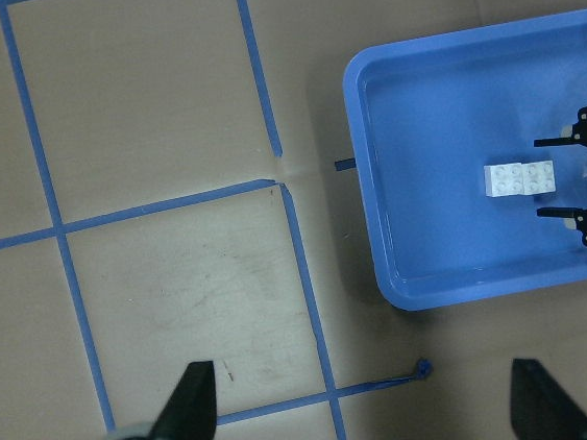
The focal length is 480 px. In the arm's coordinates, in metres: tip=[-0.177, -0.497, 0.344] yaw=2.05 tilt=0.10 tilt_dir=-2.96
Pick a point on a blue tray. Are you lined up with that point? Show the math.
Blue tray: at (446, 105)
Where the gripper would land: (333, 239)
Offset right in the image ≈ 0.120 m
Offset up in the image ≈ 0.138 m
Image right, in the arm's axes = (cos(yaw), sin(yaw)) = (cos(2.05), sin(2.05)) = (-0.461, 0.887)
Image up, in the arm's axes = (-sin(yaw), cos(yaw)) = (-0.887, -0.461)
Move = offset right × image right + offset up × image up = 0.120 × (-0.461, 0.887) + 0.138 × (-0.887, -0.461) = (-0.178, 0.043) m
Goal = tip + move = (-0.177, -0.497) + (-0.178, 0.043) = (-0.355, -0.454) m
Length of the move = √((-0.178)² + 0.043²) = 0.183 m
Lined up (within 0.02 m)? 0.183 ≥ 0.02, so no
